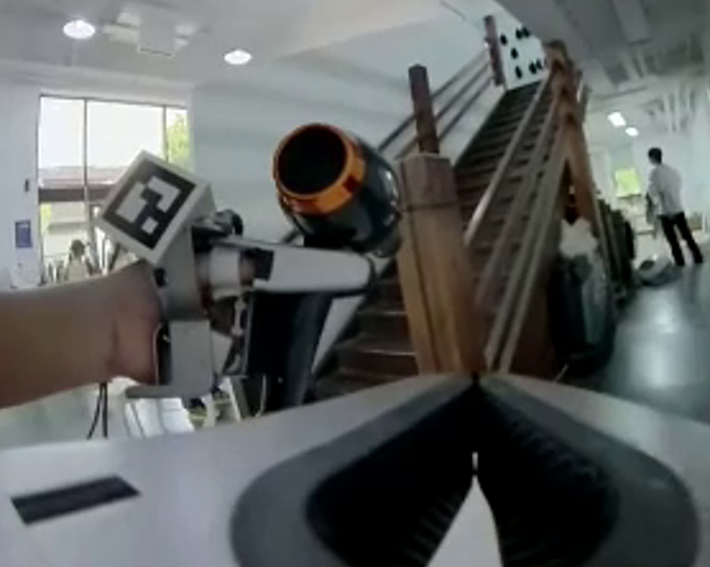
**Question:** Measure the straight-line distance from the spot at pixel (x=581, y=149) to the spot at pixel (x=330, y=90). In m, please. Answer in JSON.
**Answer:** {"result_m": 2.01}

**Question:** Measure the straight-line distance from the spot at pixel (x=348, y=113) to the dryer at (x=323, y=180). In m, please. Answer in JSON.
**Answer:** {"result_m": 2.92}

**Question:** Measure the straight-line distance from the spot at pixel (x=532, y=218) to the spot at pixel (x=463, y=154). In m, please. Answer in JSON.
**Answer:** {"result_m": 2.16}

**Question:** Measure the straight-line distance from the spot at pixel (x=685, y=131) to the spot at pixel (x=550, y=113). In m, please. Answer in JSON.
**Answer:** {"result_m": 3.02}

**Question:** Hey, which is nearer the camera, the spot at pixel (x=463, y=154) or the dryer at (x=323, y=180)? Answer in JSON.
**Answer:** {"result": "dryer at (x=323, y=180)"}

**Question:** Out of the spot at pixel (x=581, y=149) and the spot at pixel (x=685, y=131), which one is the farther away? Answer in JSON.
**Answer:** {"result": "spot at pixel (x=685, y=131)"}

